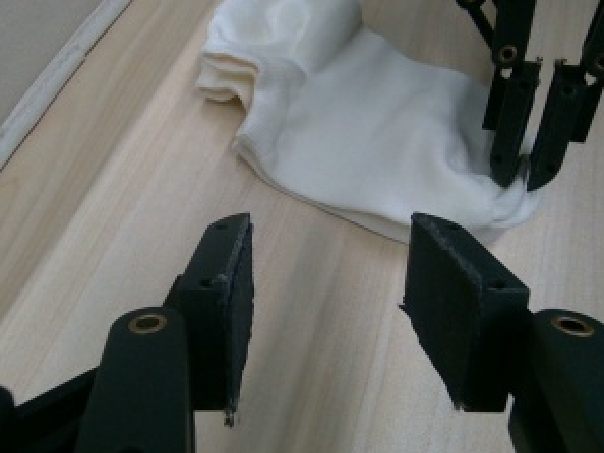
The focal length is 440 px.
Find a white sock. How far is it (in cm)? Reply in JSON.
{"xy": [350, 128], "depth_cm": 19.3}
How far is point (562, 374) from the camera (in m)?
0.06
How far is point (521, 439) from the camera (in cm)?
7.0
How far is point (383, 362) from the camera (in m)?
0.15
